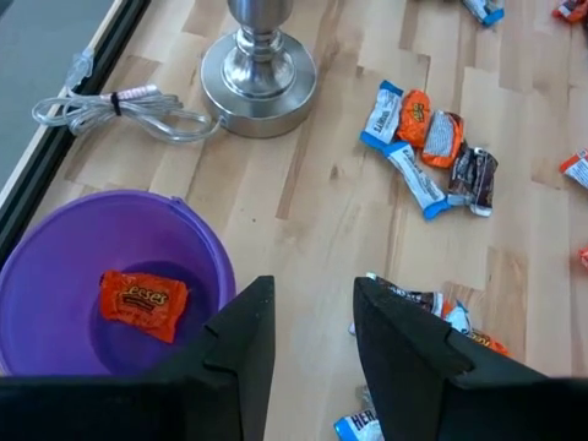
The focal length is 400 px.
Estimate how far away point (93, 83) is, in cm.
43.1
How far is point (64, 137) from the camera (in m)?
0.41
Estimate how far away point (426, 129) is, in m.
0.44
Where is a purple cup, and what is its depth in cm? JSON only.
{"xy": [131, 232], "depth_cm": 32.4}
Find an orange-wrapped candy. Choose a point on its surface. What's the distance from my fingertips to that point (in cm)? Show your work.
Where the fingertips would meet: pixel (317, 293), depth ~ 11.0 cm
Orange-wrapped candy: pixel (142, 298), depth ~ 34.8 cm
Ahead = object depth - fingertip depth = 34.8 - 11.0 = 23.8 cm
Right of the fingertips ~ -13.1 cm
Down from the fingertips ~ 4.6 cm
Total distance = sqrt(ahead**2 + right**2 + down**2) = sqrt(23.8**2 + (-13.1)**2 + 4.6**2) = 27.6 cm
